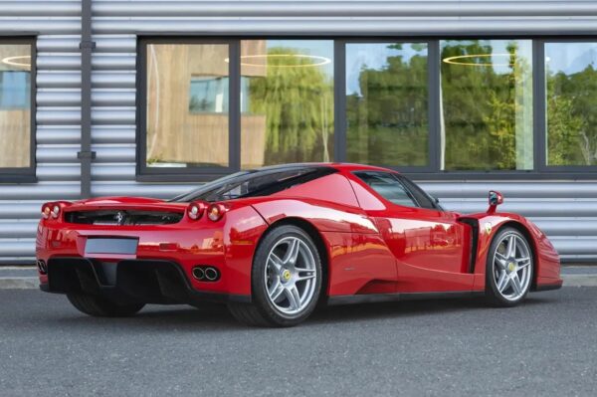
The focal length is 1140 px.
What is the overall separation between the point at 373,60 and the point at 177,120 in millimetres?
2344

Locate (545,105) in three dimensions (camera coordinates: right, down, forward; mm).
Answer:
(2835, -1061, 13094)

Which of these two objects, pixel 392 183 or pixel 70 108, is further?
pixel 70 108

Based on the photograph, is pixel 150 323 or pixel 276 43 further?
pixel 276 43

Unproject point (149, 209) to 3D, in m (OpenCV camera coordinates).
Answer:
(-0.89, 0.07, 6.86)

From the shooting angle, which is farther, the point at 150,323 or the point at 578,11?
the point at 578,11

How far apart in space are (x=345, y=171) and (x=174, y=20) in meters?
5.64

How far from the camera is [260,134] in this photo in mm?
13016

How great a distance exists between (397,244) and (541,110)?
5960 mm

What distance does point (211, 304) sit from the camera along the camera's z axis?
695 cm

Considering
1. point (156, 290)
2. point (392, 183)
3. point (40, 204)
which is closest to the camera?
point (156, 290)

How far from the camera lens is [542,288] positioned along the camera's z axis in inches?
348

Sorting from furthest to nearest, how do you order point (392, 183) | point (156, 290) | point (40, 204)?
point (40, 204)
point (392, 183)
point (156, 290)

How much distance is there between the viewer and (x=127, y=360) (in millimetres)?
5586

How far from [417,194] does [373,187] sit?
484 millimetres

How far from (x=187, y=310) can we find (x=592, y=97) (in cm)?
670

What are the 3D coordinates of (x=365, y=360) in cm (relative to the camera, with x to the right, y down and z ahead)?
(33, 79, 558)

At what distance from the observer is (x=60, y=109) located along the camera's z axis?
41.7 ft

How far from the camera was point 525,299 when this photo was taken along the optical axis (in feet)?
30.5

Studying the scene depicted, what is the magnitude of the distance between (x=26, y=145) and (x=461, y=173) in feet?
16.1

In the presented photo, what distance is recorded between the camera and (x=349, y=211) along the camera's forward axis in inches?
292

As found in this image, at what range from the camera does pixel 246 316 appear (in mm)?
6949

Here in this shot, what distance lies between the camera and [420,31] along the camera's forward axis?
12.9m
